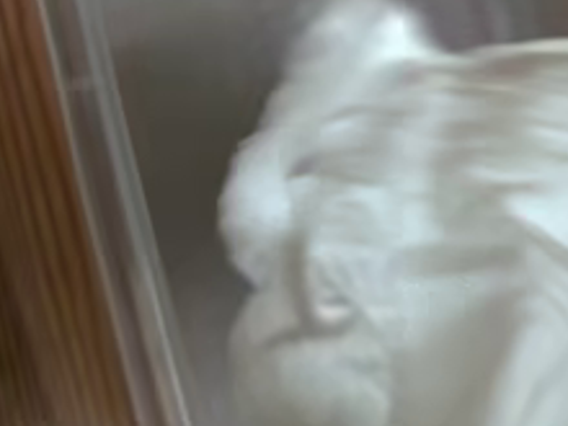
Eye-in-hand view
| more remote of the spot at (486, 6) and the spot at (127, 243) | spot at (486, 6) |
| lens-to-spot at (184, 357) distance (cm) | 29.8 |
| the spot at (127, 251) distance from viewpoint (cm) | 30.0 |
